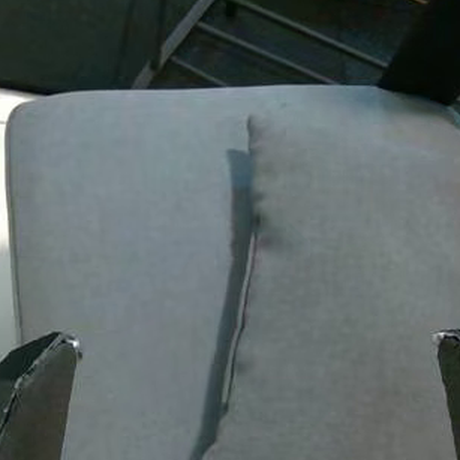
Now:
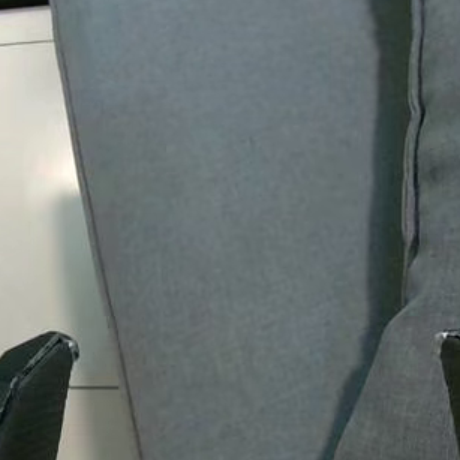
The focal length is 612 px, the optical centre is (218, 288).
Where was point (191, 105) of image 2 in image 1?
[106, 271]
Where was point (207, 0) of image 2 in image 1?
[128, 190]
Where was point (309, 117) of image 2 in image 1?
[184, 297]
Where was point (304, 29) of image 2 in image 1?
[191, 231]
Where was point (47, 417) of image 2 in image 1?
on the gripper
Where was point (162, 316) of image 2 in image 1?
hidden
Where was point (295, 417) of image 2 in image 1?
out of view
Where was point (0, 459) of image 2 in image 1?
on the gripper
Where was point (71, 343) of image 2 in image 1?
on the gripper
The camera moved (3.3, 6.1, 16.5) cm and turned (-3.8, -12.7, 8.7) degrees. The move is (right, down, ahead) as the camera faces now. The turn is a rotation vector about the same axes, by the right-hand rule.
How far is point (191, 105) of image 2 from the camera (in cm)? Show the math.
Match in image 1: (106, 271)
Lens distortion: small
With the camera's turn undone = (106, 271) rotated by (3.8, 12.7, -8.7) degrees = (238, 238)
Parallax in y = 238 − 105 = 133 px
Pixels from centre = 238 − 288 = -50 px
Depth = (focal length × move down − pixels from centre × move ahead) ÷ parallax = (612 × 6.1 − (-50) × 16.5) ÷ 133 = (3733.2 − (-825)) ÷ 133 = 4558.2 ÷ 133 = 34.3 cm
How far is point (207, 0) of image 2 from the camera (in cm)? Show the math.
Match in image 1: (128, 190)
Lens distortion: small
With the camera's turn undone = (128, 190) rotated by (3.8, 12.7, -8.7) degrees = (247, 154)
Parallax in y = 154 − 0 = 154 px
Pixels from centre = 154 − 288 = -134 px
Depth = (focal length × move down − pixels from centre × move ahead) ÷ parallax = (612 × 6.1 − (-134) × 16.5) ÷ 154 = (3733.2 − (-2211)) ÷ 154 = 5944.2 ÷ 154 = 38.6 cm
